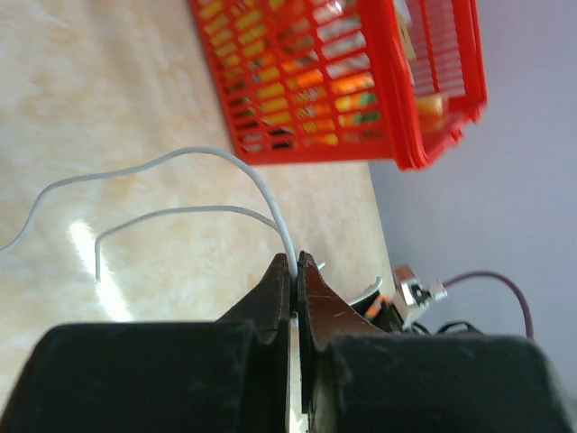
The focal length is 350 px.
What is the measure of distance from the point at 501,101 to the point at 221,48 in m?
0.538

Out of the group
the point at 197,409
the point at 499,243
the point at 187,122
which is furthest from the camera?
the point at 499,243

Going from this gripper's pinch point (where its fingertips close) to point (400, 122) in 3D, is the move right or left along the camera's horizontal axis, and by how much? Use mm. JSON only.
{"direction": "right", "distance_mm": 87}

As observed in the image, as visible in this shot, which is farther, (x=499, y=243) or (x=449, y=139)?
(x=499, y=243)

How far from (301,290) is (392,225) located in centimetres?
80.2

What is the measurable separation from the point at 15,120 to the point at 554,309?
94.4 cm

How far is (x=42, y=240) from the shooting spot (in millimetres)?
280

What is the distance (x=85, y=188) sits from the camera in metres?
0.308

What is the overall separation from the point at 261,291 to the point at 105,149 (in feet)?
0.957

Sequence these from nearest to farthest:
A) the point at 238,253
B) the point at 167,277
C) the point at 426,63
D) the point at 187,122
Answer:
the point at 167,277 < the point at 187,122 < the point at 238,253 < the point at 426,63

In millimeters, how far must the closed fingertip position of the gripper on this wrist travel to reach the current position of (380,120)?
202

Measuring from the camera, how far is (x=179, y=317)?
1.234 feet

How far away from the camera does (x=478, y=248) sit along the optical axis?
2.551 ft

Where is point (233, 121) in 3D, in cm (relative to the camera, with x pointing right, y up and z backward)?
(-7.2, 11.6, -42.8)

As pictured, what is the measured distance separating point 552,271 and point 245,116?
0.701m

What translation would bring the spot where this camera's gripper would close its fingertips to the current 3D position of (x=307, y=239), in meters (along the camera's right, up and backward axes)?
(0.023, -0.017, -0.425)

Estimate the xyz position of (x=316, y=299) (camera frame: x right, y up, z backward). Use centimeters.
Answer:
(0.6, -2.2, -9.3)

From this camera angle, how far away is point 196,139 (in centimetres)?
40.9

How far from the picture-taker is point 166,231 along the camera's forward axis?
0.370 meters

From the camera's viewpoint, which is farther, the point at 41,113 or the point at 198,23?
the point at 198,23

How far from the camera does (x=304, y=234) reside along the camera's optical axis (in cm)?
56.9

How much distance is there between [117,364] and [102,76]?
0.366 metres

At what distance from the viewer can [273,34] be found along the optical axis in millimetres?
348

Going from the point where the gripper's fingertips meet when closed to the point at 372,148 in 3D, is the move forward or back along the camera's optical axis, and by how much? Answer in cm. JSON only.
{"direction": "forward", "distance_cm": 17.5}

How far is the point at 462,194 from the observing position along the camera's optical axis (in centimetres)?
75.3

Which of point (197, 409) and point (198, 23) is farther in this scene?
point (198, 23)

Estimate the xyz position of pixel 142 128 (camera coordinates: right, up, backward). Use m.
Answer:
(-0.153, 0.090, -0.356)
